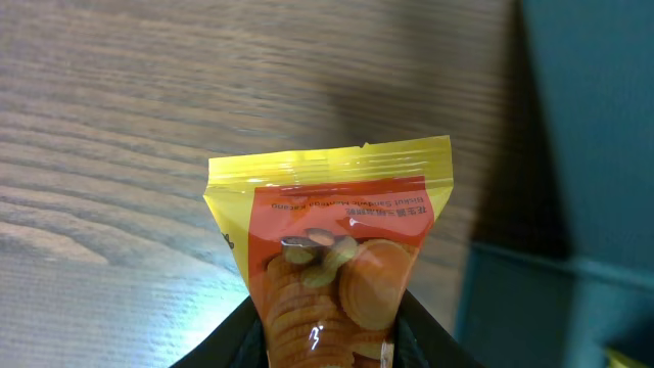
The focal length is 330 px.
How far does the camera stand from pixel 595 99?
0.196m

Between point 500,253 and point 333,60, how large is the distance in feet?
0.479

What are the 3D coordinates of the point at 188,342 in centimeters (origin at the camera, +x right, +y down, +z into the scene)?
(-7.8, 8.8, 18.2)

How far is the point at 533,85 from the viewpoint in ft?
0.640

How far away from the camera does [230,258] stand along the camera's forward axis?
185 mm

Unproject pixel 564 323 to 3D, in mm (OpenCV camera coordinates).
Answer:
(134, 80, 187)

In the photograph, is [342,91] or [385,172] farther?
[342,91]

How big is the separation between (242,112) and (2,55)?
0.139 m

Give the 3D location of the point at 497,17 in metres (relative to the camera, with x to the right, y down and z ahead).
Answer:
(0.100, -0.099, 0.196)

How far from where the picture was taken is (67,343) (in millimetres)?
180

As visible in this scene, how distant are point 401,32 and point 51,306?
9.85 inches

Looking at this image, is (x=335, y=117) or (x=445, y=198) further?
(x=335, y=117)

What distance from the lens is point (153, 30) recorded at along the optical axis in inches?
7.45

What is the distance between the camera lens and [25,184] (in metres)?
0.183

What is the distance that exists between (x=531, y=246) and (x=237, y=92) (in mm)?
191

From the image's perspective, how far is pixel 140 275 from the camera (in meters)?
0.183

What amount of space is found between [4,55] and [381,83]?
0.214 metres

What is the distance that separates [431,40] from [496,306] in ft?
0.517

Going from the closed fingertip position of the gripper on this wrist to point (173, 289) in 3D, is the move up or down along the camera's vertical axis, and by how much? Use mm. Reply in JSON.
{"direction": "down", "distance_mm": 25}

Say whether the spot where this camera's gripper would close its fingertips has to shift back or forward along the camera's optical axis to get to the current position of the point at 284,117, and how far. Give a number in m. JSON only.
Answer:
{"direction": "forward", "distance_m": 0.094}

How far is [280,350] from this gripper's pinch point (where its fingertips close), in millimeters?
23

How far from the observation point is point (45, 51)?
18.7 centimetres

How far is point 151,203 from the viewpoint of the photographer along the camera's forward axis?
0.185 meters

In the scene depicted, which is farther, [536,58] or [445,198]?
[536,58]

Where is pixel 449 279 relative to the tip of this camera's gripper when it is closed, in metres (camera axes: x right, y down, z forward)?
(0.069, 0.021, 0.093)
